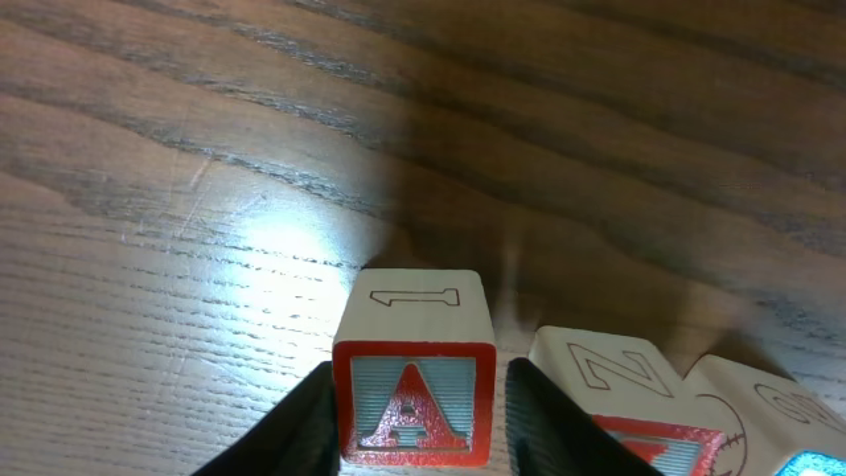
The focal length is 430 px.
> If you widened the canvas to add room next to the cube near (785,430) on the side away from the block near (415,348), which edge would you extend, right or left?
Right
> If image x increased to the left instead, would the x of the cube near (785,430) minus the x of the block near (415,348) be positive or negative?
Negative
